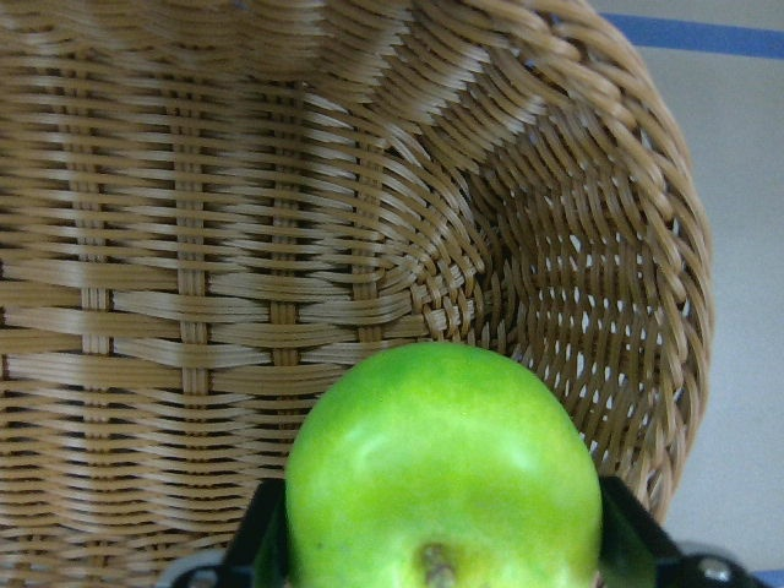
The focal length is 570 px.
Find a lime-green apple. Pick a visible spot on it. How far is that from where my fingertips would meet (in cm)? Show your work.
Where the fingertips would meet: at (436, 499), depth ≈ 16.0 cm
Lime-green apple: at (439, 471), depth ≈ 13.7 cm
Ahead = object depth − fingertip depth = 13.7 − 16.0 = -2.3 cm
Right of the fingertips ≈ -0.1 cm
Down from the fingertips ≈ -1.5 cm
Distance = √(ahead² + right² + down²) = √((-2.3)² + (-0.1)² + (-1.5)²) = 2.7 cm
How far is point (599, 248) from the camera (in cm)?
17.9
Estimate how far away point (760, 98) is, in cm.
22.8
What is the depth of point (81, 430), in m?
0.20
